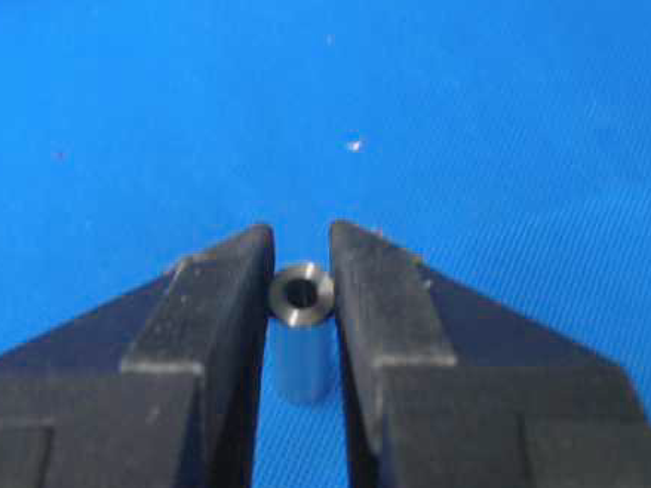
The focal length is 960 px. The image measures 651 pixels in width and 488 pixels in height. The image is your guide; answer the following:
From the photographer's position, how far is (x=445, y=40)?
250 millimetres

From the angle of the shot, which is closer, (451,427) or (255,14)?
(451,427)

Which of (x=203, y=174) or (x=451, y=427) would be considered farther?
(x=203, y=174)

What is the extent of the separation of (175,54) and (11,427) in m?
0.169

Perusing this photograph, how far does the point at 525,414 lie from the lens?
88 mm

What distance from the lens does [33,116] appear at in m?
0.231

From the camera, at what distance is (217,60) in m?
0.242

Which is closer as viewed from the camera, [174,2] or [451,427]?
[451,427]

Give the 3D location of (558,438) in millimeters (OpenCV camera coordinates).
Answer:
(20, 17, 84)

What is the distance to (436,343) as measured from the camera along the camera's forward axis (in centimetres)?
10.2

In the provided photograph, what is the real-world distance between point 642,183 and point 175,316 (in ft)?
0.509

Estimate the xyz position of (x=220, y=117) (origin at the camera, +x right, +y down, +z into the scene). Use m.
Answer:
(-0.026, -0.031, 0.235)

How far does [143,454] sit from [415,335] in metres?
0.036

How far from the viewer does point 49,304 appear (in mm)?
210

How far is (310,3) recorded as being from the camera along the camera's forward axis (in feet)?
0.828

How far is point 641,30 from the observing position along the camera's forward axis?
256mm

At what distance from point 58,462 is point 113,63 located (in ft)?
0.568
